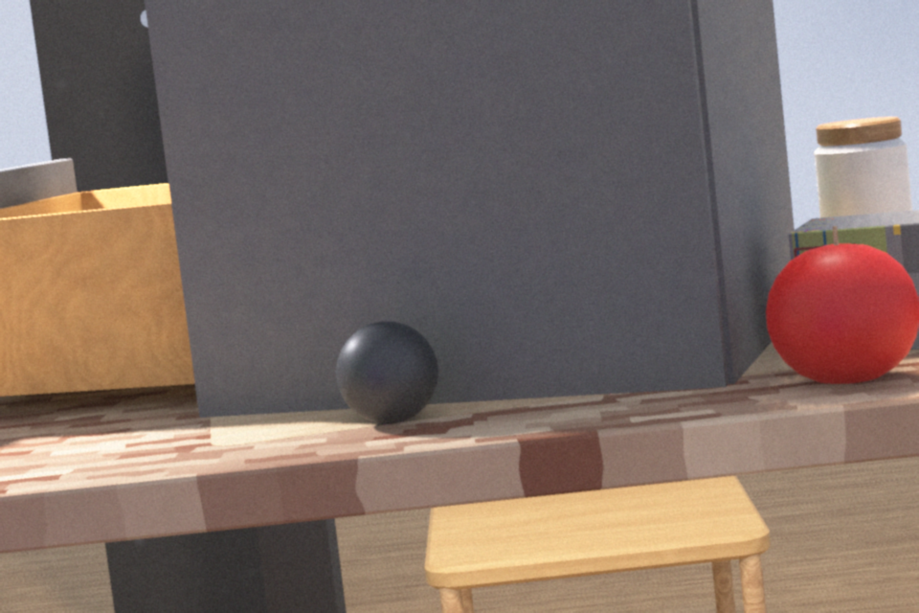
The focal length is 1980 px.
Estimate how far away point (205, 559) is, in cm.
385.8
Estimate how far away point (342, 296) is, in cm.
115.6
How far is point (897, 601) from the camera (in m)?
3.69
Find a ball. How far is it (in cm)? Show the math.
Location: (387, 372)
Opposite edges: (336, 372), (437, 372)
Size in the image = 437 - 336 = 101 px
Real size ≈ 5.6 cm
Depth = focal length · real size / size in the image = 1980 · 5.6 / 101 = 109.8 cm
